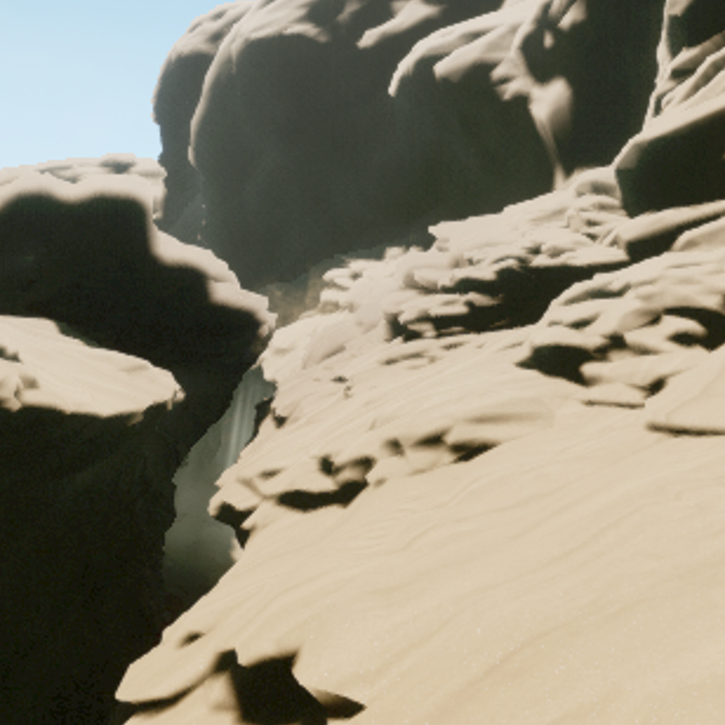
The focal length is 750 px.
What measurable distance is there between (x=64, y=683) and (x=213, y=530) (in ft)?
70.1

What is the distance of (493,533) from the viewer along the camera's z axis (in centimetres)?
761

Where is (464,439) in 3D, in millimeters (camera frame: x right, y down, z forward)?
(1524, 1132, 11348)

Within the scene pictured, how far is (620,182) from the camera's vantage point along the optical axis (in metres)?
18.4

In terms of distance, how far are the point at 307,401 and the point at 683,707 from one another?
15.9m

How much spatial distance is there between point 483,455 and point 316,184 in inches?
2069

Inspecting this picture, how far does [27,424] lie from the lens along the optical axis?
37.1 feet

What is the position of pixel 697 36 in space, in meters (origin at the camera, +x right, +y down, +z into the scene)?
(8.02, -7.84, 18.09)

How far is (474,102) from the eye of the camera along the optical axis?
41.9 meters

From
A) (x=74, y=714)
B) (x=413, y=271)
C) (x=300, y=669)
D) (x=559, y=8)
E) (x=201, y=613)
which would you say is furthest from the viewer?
(x=559, y=8)

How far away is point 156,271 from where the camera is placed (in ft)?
75.9

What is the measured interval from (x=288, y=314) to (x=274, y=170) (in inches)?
744

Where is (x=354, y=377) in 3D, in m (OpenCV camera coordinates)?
(-0.21, 0.33, 17.19)

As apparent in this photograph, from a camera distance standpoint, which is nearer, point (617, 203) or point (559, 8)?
point (617, 203)

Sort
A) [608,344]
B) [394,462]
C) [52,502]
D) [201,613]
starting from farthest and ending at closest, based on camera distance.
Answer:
[52,502], [608,344], [394,462], [201,613]

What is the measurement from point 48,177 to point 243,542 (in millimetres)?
14263

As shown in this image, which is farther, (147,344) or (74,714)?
(147,344)

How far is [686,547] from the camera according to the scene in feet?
17.7

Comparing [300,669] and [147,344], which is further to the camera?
[147,344]

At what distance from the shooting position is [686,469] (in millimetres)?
7444

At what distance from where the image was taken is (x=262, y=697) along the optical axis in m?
6.69

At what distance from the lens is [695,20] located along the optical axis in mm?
18226

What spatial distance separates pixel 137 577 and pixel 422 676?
15.5 metres
